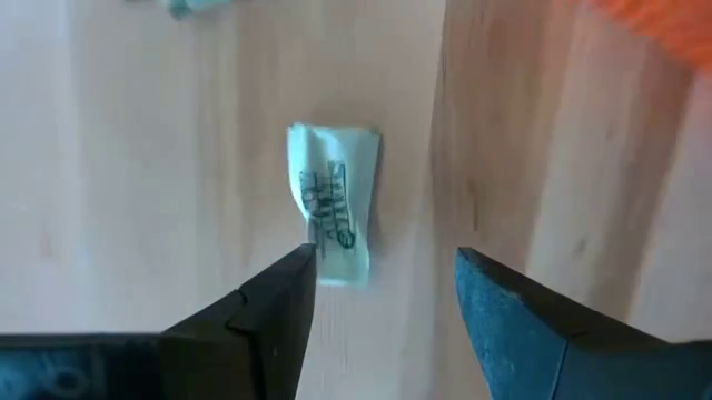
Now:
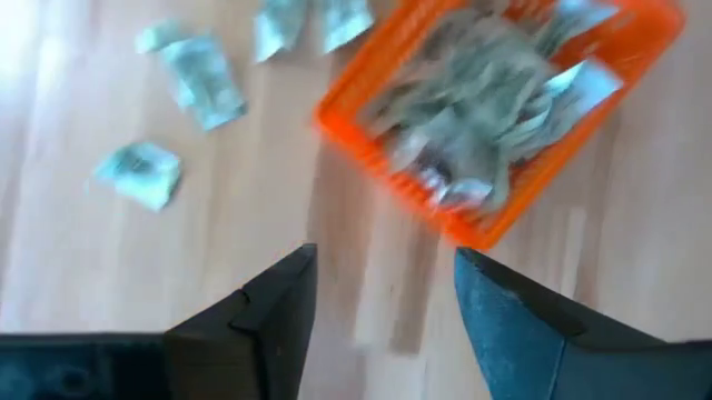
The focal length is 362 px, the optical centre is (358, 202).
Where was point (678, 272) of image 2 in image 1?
out of view
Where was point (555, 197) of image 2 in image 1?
out of view
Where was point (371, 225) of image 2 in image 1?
[550, 139]
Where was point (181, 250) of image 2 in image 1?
[210, 206]
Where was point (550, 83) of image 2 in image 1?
out of view
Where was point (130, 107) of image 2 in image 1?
out of view
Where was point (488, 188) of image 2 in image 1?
out of view
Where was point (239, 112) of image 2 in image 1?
out of view
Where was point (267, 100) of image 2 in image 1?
out of view
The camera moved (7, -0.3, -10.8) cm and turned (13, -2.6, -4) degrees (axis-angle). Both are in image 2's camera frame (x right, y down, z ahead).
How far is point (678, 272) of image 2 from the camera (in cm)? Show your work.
Match in image 1: out of view, so can't triangulate
Depth ≈ 21.9 cm
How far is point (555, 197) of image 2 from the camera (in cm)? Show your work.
Match in image 1: out of view, so can't triangulate
Depth ≈ 22.8 cm
